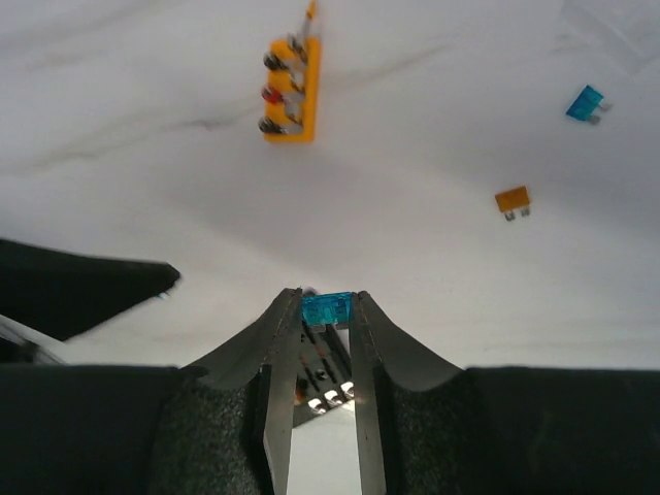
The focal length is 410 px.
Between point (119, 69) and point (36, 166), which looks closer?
point (119, 69)

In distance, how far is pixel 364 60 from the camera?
292 mm

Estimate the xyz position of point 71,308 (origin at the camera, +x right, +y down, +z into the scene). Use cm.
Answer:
(-12.8, 2.9, 19.6)

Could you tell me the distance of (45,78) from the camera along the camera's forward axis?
1.347 ft

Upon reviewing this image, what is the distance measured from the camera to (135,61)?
1.206ft

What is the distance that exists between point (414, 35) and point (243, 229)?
19.1cm

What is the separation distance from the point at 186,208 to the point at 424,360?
30.9 cm

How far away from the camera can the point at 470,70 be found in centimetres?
26.8

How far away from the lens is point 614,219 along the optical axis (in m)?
0.241

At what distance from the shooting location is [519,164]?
10.19 inches

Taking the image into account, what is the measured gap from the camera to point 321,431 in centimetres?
30.8

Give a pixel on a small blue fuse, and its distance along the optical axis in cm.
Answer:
[327, 308], 13.7 cm

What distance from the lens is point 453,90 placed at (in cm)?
27.2

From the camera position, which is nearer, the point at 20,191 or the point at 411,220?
the point at 411,220

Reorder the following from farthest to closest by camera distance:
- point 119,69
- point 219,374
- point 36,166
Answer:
point 36,166
point 119,69
point 219,374

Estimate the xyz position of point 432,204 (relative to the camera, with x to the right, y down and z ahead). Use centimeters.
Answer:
(6.8, -3.1, 27.8)

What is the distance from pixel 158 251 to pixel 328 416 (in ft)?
0.671

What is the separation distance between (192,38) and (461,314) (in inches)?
12.37
